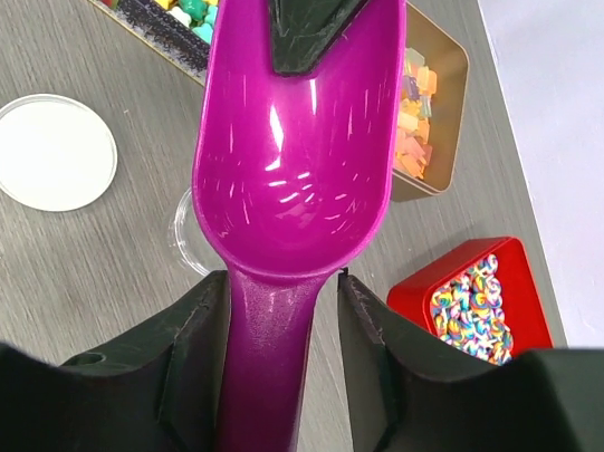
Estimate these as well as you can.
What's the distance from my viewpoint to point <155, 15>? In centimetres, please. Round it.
I'd say 33 cm.
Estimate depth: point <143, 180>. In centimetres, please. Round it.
Somewhere near 35 cm.
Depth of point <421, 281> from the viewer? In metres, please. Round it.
Roughly 0.47 m from the viewpoint.
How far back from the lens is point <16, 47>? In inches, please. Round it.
12 in or so.
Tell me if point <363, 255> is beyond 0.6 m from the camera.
No.
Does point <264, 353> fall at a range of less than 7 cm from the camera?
No.
